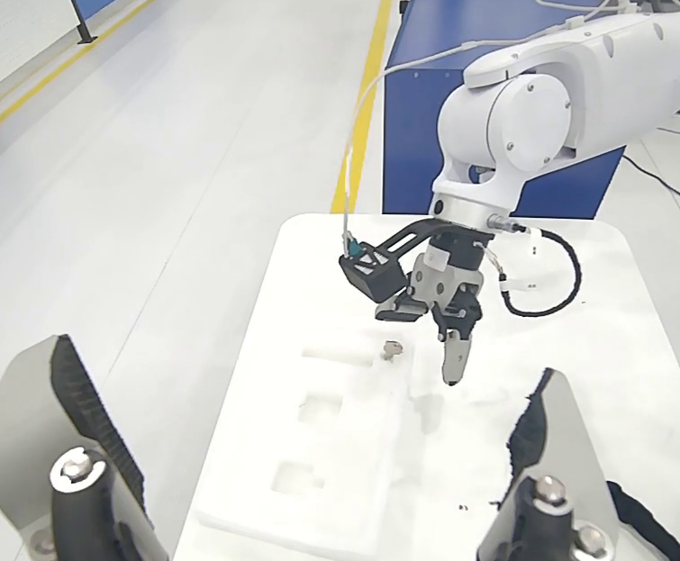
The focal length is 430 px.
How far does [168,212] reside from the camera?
1949 millimetres

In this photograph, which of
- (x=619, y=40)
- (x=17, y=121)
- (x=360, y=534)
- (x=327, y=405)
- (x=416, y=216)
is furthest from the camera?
(x=17, y=121)

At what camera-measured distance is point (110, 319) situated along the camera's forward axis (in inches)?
59.18

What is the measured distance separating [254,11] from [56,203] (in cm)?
270.3

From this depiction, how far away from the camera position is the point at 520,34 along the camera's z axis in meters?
0.86

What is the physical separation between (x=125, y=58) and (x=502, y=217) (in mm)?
3867

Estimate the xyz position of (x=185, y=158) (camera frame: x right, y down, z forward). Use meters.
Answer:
(-0.786, -0.621, 2.271)

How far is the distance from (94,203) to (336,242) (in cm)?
173.2

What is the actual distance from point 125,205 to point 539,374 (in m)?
1.96

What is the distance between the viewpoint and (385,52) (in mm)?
3029

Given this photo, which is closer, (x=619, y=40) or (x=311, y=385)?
(x=619, y=40)

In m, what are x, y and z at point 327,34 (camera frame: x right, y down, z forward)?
(-0.094, -1.741, 3.331)

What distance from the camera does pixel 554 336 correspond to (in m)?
0.61

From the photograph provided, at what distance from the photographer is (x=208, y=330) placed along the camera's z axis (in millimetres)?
1444

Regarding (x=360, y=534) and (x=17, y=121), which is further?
(x=17, y=121)

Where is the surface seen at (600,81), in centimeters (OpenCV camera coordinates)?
(20.7, -15.8, 36.9)

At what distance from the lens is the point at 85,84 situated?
315.8cm

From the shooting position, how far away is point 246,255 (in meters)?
1.70

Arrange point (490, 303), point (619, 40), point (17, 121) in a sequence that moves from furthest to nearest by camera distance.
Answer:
point (17, 121) > point (490, 303) > point (619, 40)

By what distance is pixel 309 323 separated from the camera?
25.57 inches

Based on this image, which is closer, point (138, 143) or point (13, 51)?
point (138, 143)

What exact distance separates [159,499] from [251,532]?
31.28 inches

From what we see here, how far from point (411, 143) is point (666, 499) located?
66.1cm
